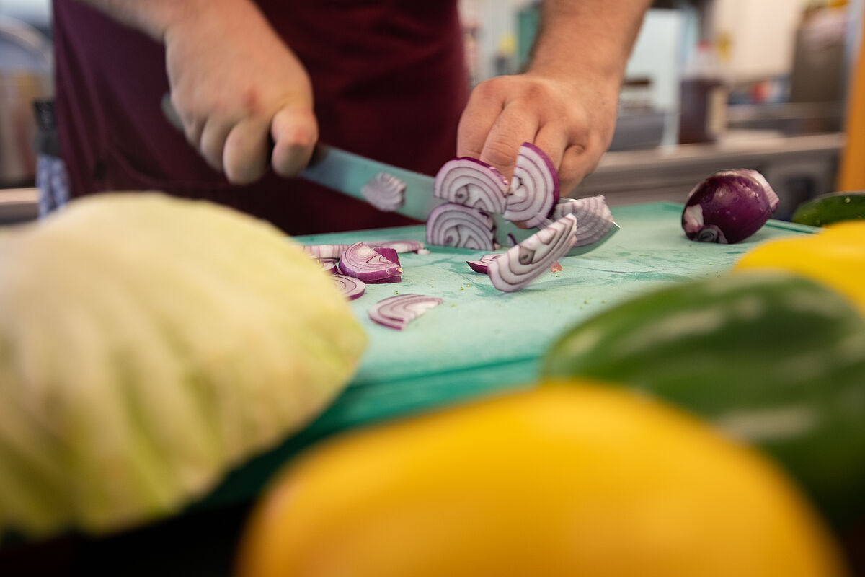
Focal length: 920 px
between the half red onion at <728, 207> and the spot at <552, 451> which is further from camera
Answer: half red onion at <728, 207>
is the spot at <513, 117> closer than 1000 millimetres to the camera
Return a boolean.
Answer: True
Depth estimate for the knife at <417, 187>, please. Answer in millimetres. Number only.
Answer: 604
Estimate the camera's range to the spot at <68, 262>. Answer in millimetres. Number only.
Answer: 315
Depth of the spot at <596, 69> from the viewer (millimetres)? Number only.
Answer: 699
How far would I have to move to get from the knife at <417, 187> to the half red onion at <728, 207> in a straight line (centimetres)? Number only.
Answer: 19.8
